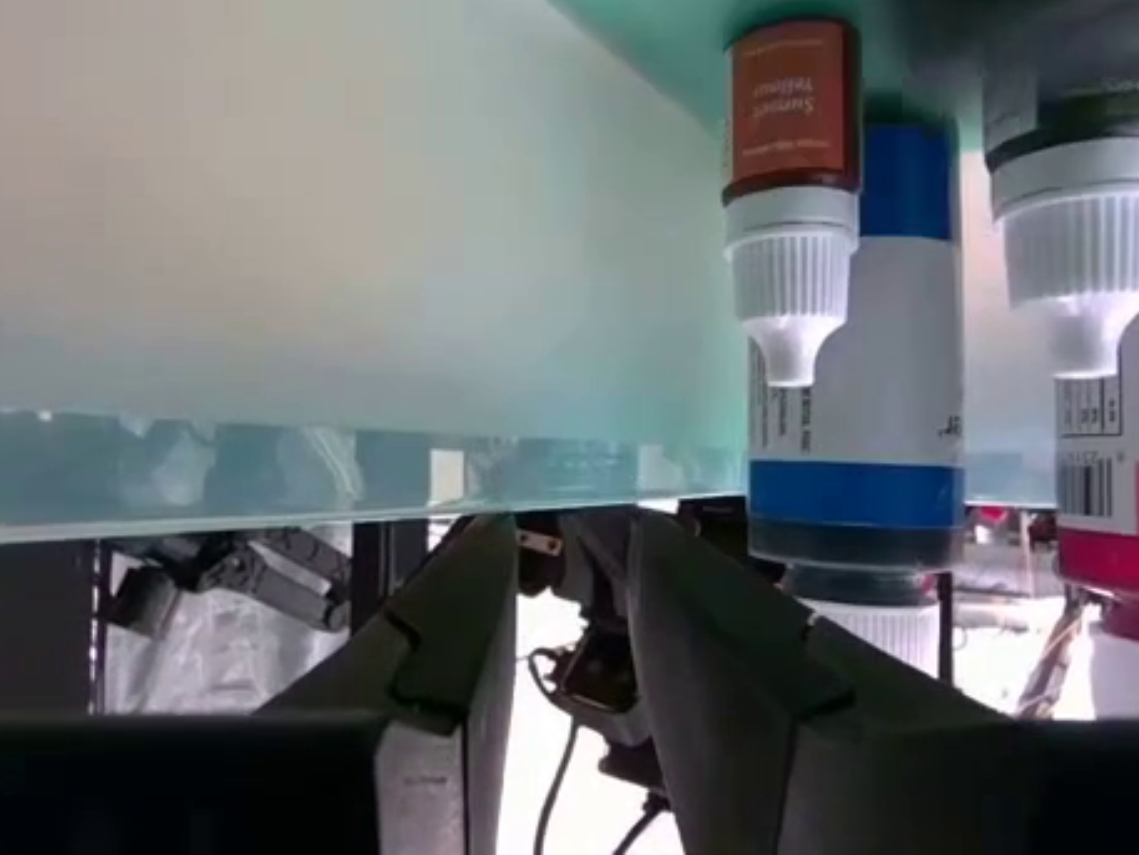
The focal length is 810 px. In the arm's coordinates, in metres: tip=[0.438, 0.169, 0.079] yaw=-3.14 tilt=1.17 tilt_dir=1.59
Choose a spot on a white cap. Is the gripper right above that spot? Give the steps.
White cap: pixel (1087, 193)
Spot straight below the gripper: (552, 23)
Gap right in the picture ≈ 0.056 m
Gap up in the picture ≈ 0.025 m (as if seen from straight overhead; perspective puts the point's pixel below the landing spot)
Picture right, in the arm's axes = (cos(yaw), sin(yaw)) = (cos(-3.14), sin(-3.14)) = (-1.000, -0.002)
Picture up, in the arm's axes = (-sin(yaw), cos(yaw)) = (0.002, -1.000)
Move = gap right · picture right + gap up · picture up = 0.056 · (-1.000, -0.002) + 0.025 · (0.002, -1.000) = (-0.056, -0.025) m
New position = tip + move = (0.438, 0.169) + (-0.056, -0.025) = (0.382, 0.144) m
Length of the move = √((-0.056)² + (-0.025)²) = 0.061 m
Lined up (within 0.02 m)? 0.061 ≥ 0.02, so no
